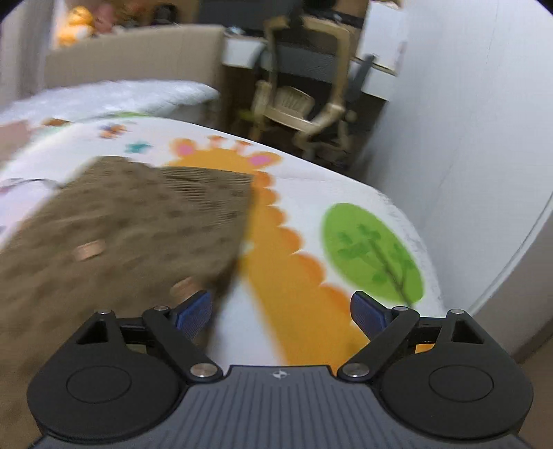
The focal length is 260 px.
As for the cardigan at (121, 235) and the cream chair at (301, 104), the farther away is the cream chair.
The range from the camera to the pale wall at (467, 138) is 55.0 cm.
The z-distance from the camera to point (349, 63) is 79.0 cm.
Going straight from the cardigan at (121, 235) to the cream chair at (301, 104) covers 103.9 cm.
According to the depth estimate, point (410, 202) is 87.0 cm from the camera.
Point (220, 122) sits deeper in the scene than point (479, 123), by 92.1 cm.
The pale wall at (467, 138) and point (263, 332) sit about 73.7 cm from each other.
